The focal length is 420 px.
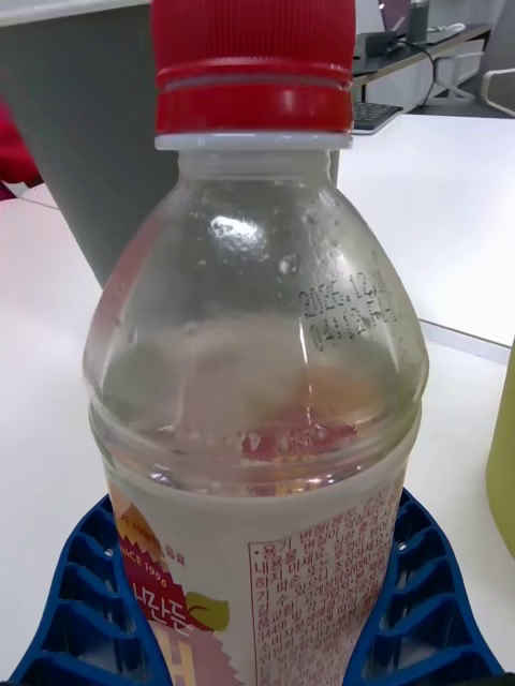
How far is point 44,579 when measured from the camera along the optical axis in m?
0.219

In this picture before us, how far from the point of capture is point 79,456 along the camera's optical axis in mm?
281

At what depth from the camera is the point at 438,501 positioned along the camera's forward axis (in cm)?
22.9

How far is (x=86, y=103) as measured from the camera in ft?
0.555

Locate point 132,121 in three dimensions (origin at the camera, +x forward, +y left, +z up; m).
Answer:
(0.172, 0.050, 0.093)

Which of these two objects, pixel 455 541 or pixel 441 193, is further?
pixel 441 193

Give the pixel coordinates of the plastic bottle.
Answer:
[259,429]

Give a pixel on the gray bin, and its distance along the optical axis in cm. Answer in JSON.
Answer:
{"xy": [90, 140], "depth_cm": 18.2}

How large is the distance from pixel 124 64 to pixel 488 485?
0.255 meters

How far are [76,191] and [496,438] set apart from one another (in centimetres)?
23.8

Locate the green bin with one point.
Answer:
(502, 461)

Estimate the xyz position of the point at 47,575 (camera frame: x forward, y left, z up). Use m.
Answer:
(0.220, 0.108, -0.121)

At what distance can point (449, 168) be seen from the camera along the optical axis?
574 millimetres

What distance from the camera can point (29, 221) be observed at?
627mm

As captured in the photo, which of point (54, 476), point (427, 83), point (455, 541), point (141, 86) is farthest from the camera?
point (427, 83)

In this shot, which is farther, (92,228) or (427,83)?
(427,83)

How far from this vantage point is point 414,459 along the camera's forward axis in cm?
25.0

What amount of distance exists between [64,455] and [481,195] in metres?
0.519

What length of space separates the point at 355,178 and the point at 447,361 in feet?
1.233

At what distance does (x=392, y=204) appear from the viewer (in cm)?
51.6
